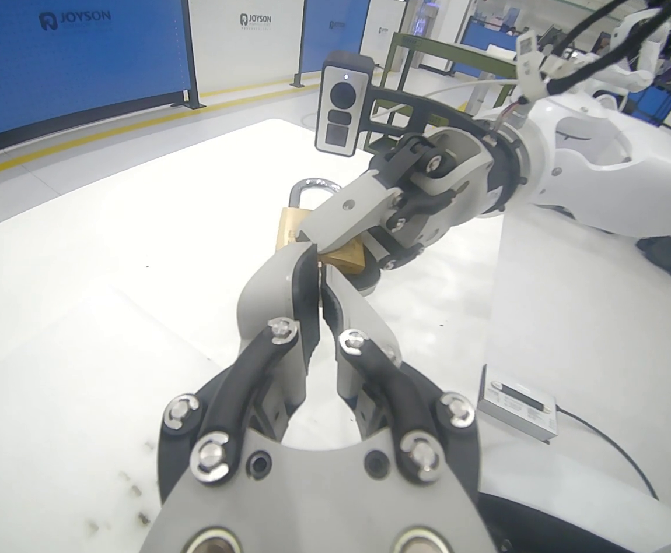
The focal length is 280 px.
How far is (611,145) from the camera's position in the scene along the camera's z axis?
205mm

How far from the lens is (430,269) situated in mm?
409

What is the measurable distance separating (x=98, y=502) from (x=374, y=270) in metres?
0.242

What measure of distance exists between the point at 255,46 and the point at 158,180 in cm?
273.2

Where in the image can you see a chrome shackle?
(311, 185)

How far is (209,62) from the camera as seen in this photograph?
207.4 cm

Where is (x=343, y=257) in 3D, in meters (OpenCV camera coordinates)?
(0.004, -0.009, 0.137)

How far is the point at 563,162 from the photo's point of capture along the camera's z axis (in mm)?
202

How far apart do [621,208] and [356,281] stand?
9.30 inches

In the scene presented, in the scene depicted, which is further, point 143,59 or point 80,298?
point 143,59

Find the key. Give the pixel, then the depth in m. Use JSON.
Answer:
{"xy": [322, 266], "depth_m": 0.133}

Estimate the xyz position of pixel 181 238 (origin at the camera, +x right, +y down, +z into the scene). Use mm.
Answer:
(-199, -49, 351)

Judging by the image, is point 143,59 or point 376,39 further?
point 376,39

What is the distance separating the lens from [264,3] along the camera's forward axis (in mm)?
2162

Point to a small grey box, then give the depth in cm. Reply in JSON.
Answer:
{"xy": [517, 404], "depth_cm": 94.0}

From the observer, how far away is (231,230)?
0.381 meters

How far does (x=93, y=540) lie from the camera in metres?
0.158

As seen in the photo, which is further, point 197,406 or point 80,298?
point 80,298

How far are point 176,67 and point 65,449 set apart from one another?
2525mm

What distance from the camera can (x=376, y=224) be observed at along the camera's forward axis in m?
0.144
